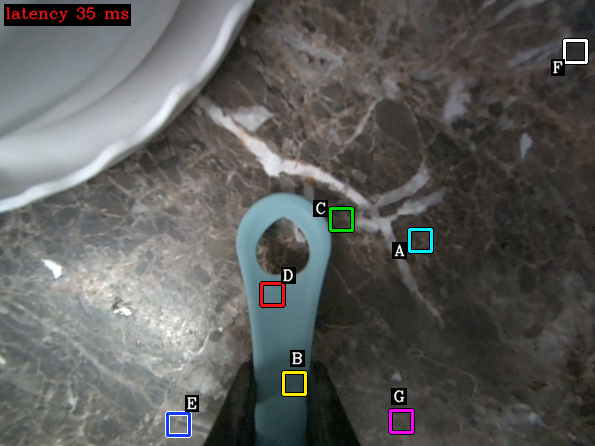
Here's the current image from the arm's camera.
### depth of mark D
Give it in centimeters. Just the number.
8.2

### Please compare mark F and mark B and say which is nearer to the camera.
mark B

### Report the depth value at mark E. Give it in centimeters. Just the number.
9.5

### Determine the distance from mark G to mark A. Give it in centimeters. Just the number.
7.0

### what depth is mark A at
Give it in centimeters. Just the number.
10.0

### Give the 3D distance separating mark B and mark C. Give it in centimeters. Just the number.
5.5

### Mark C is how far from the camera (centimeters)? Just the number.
9.6

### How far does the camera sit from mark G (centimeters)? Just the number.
10.4

